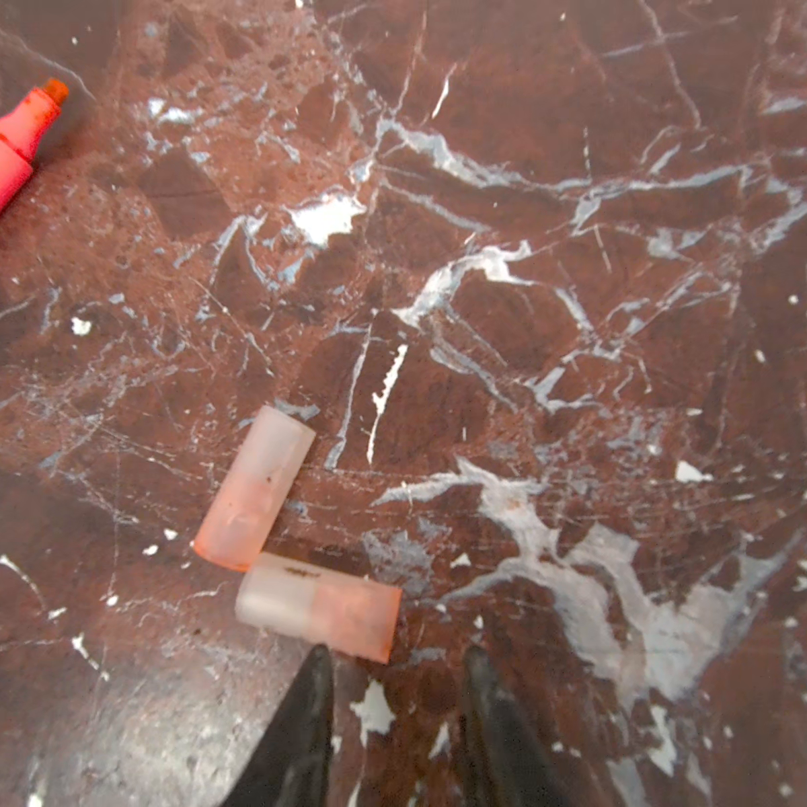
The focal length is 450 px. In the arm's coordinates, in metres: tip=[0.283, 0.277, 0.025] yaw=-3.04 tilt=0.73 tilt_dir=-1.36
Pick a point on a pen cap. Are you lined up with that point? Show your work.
Pen cap: pixel (315, 603)
Going straight down, the gripper lands at: (390, 651)
Offset right in the picture: about -0.016 m
Offset up in the picture: about 0.011 m
Picture right, in the arm's axes = (cos(yaw), sin(yaw)) = (cos(-3.04), sin(-3.04)) = (-0.995, -0.101)
Picture up, in the arm's axes = (-sin(yaw), cos(yaw)) = (0.101, -0.995)
Move = offset right * picture right + offset up * picture up = -0.016 * (-0.995, -0.101) + 0.011 * (0.101, -0.995) = (0.017, -0.009) m
Goal = tip + move = (0.283, 0.277) + (0.017, -0.009) = (0.300, 0.268) m
Length of the move = sqrt(0.017^2 + (-0.009)^2) = 0.019 m
Lined up (within 0.02 m)? 0.019 < 0.02, so yes
